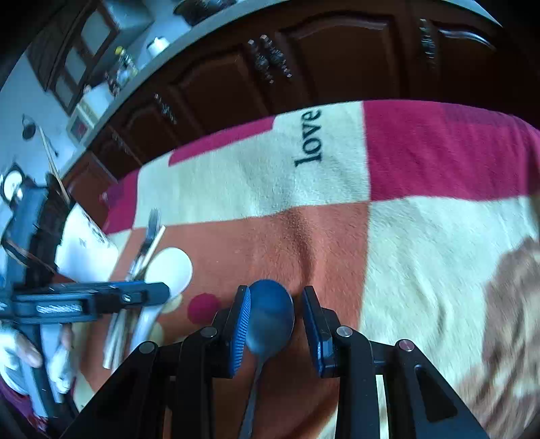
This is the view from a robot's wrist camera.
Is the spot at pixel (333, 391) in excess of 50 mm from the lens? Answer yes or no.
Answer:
yes
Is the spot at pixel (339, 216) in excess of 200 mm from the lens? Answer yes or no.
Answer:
no
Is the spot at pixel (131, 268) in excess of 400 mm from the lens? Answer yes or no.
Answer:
no
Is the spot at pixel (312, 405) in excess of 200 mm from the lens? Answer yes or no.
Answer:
no
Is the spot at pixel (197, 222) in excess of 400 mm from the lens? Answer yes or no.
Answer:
no
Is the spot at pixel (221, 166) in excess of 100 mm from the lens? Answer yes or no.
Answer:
yes
